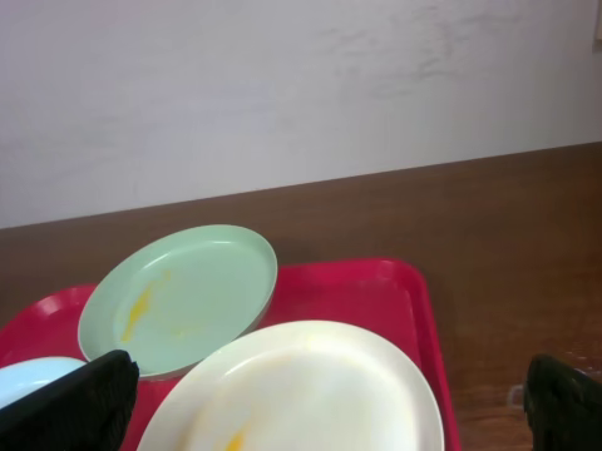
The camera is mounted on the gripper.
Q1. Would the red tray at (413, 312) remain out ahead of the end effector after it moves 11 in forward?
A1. no

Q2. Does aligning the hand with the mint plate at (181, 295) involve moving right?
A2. no

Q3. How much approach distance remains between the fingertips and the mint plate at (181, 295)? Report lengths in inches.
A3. Roughly 10.4 in ahead of the tips.

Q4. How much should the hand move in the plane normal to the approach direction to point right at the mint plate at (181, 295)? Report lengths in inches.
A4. Move the gripper 5.8 in left and 6.3 in down.

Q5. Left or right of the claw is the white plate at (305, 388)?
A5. I'd say left.

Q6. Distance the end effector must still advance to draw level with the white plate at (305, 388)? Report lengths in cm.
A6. I'd say 14.3 cm.

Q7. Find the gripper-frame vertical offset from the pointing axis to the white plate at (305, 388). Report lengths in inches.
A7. It's 6.2 in down.

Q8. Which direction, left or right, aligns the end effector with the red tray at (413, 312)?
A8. Right, judging by the image.

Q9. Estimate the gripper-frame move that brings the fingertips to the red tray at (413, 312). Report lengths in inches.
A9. The hand-frame displacement from the fingertips to the red tray at (413, 312) is 2.8 in right, 5.6 in down and 8.4 in forward.

